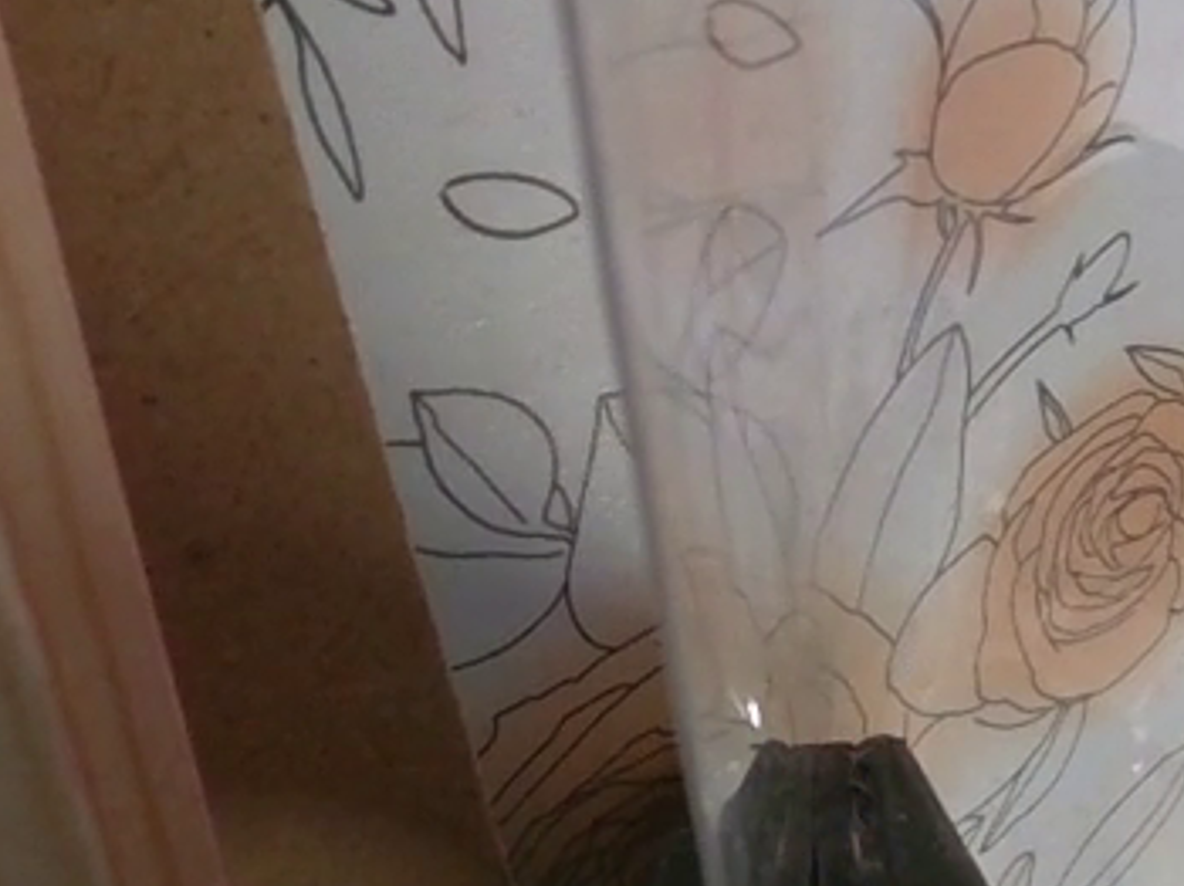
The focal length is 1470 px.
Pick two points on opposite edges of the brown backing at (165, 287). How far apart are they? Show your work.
True size ≈ 1.0 cm
Edges: (78, 312), (319, 244)
Apparent size = √((319 - 78)² + (312 - 244)²) = 250 px
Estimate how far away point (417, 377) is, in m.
0.073
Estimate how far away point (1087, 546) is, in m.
0.110
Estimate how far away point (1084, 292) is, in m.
0.101
